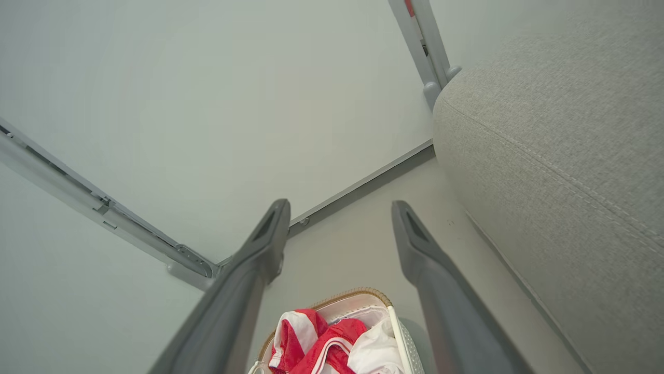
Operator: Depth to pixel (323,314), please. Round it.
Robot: 21 in
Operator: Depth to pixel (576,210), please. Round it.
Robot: 8 in
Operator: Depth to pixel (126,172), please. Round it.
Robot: 30 in
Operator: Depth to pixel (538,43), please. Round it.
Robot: 12 in
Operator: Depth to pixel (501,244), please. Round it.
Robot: 14 in
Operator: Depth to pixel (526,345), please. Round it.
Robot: 16 in
